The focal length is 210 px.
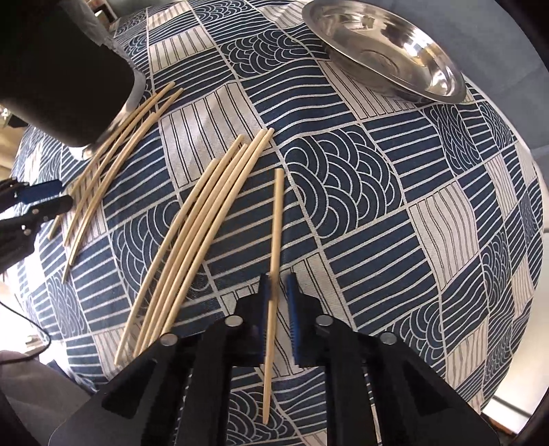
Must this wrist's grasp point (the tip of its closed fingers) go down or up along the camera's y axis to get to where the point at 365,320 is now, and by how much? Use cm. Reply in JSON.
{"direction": "down", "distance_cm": 2.6}

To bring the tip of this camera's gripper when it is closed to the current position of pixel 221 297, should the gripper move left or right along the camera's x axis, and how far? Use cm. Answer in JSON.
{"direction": "left", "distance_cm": 3.5}

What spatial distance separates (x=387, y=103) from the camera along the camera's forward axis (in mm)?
142

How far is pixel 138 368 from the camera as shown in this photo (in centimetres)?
4.8

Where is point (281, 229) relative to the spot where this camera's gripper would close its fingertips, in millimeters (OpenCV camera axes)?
(3, -36, 2)

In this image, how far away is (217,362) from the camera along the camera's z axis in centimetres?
5.5

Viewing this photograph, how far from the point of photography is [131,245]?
0.13 m

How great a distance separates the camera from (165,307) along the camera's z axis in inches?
4.87

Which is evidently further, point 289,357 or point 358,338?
point 289,357

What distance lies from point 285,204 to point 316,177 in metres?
0.03

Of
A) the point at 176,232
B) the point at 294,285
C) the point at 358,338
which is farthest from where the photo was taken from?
the point at 176,232

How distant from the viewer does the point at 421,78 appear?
5.37 inches

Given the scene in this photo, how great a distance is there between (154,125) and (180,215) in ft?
0.29

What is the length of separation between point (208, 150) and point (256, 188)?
0.150 feet

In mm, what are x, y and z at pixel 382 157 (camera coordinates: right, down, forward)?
(80, -52, 136)

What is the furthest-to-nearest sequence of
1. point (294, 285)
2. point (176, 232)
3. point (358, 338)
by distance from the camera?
point (176, 232) → point (294, 285) → point (358, 338)

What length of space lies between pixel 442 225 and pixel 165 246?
0.21 meters

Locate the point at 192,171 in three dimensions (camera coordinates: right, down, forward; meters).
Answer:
(-0.057, -0.039, 0.135)

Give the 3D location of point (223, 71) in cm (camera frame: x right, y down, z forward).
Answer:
(-4.5, -13.9, 14.6)

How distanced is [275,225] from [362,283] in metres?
0.07

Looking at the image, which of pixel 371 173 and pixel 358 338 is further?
pixel 371 173

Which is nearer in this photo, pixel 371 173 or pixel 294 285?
pixel 294 285

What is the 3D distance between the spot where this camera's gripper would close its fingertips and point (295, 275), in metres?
0.01

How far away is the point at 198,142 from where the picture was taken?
13.8 centimetres

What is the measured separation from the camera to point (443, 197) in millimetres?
133

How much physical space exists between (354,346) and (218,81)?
0.20 metres

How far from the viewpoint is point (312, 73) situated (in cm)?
14.5
